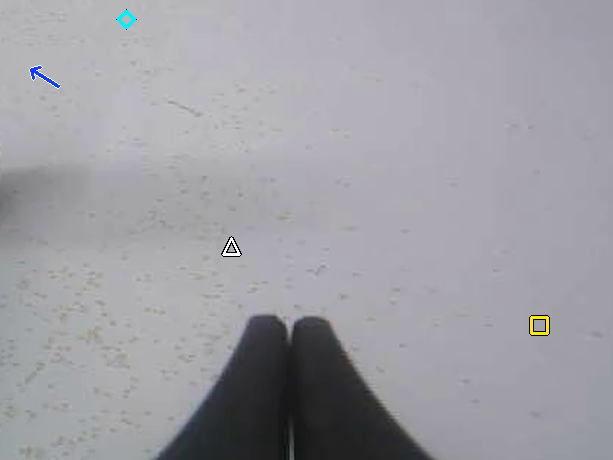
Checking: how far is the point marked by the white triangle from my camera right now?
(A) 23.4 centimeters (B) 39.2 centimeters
B

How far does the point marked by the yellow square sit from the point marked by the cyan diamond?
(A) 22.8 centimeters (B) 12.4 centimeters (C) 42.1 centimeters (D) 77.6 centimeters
C

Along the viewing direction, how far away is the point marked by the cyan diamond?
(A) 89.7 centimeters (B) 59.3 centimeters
B

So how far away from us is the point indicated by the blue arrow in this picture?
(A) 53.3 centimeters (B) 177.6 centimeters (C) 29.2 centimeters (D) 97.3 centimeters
A

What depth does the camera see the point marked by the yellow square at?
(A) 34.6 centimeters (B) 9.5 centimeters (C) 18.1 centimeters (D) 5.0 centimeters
A

